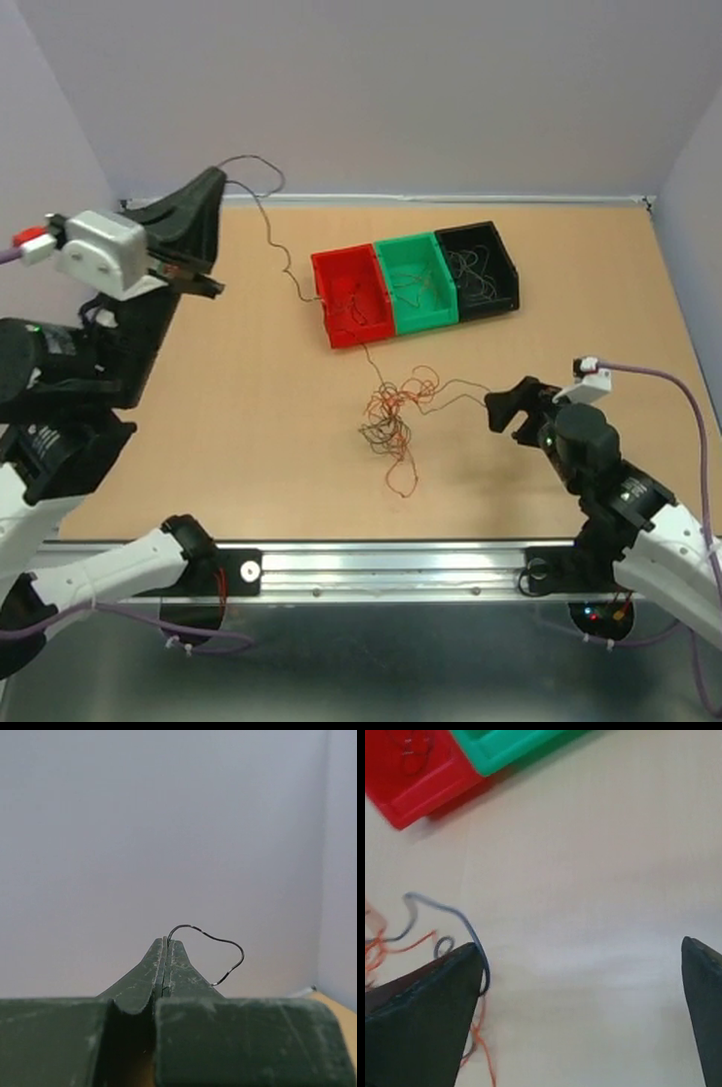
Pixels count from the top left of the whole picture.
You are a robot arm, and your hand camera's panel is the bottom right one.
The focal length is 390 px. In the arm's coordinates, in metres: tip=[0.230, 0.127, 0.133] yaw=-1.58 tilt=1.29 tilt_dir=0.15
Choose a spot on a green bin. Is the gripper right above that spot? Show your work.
Green bin: at (525, 746)
Where the gripper would land: (676, 986)
Gap right in the picture ≈ -0.097 m
Gap up in the picture ≈ 0.201 m
Picture right, in the arm's axes = (cos(yaw), sin(yaw)) = (cos(-1.58), sin(-1.58)) = (-0.009, -1.000)
Picture up, in the arm's axes = (-sin(yaw), cos(yaw)) = (1.000, -0.009)
Move = gap right · picture right + gap up · picture up = -0.097 · (-0.009, -1.000) + 0.201 · (1.000, -0.009) = (0.202, 0.095) m
New position = tip + move = (0.230, 0.127) + (0.202, 0.095) = (0.432, 0.222) m
Distance to move = √(0.202² + 0.095²) = 0.223 m
Lined up (within 0.02 m)? 0.223 ≥ 0.02, so no
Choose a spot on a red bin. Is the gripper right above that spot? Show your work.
Red bin: at (398, 800)
Where the gripper would land: (676, 986)
Gap right in the picture ≈ -0.238 m
Gap up in the picture ≈ 0.190 m
Picture right, in the arm's axes = (cos(yaw), sin(yaw)) = (cos(-1.58), sin(-1.58)) = (-0.009, -1.000)
Picture up, in the arm's axes = (-sin(yaw), cos(yaw)) = (1.000, -0.009)
Move = gap right · picture right + gap up · picture up = -0.238 · (-0.009, -1.000) + 0.190 · (1.000, -0.009) = (0.192, 0.236) m
New position = tip + move = (0.230, 0.127) + (0.192, 0.236) = (0.422, 0.363) m
Distance to move = √(0.192² + 0.236²) = 0.304 m
Lined up (within 0.02 m)? 0.304 ≥ 0.02, so no
